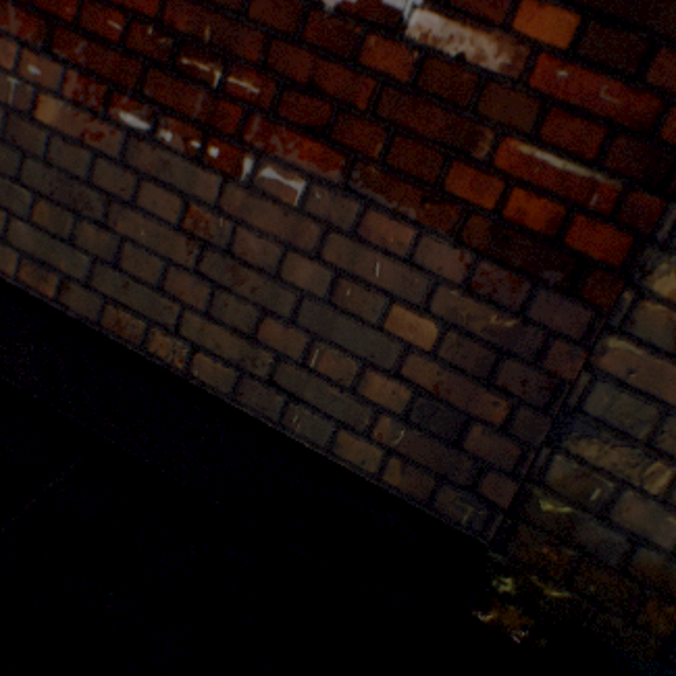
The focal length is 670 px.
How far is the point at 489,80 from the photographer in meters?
1.53

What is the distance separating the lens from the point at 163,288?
1.93 metres

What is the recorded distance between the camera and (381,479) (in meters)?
1.74

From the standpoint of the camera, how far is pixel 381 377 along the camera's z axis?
1707 mm

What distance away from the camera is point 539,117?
149cm

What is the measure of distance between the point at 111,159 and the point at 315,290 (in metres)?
0.69

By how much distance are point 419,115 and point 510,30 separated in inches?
10.5

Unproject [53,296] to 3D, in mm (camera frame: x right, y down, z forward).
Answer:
(-834, -115, 2076)

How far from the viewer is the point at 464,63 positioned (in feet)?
5.06

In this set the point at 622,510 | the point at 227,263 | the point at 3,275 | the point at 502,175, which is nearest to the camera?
the point at 622,510

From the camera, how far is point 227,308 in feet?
6.09

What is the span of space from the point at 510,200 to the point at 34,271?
141 centimetres

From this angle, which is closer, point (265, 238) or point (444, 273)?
point (444, 273)

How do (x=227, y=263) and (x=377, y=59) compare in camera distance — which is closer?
(x=377, y=59)

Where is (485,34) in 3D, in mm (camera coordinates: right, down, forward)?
(337, -675, 1519)

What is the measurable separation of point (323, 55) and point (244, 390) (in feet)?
2.88

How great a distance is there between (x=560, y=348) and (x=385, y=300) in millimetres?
445

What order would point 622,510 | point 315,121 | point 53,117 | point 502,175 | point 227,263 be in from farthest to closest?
point 53,117 > point 227,263 > point 315,121 > point 502,175 > point 622,510

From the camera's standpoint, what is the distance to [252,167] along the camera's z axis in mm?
1777

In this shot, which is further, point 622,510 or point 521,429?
point 521,429

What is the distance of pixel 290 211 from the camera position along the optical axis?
1.75 m

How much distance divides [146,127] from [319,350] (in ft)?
2.49

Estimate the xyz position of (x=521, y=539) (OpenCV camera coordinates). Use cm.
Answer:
(41, 45, 143)
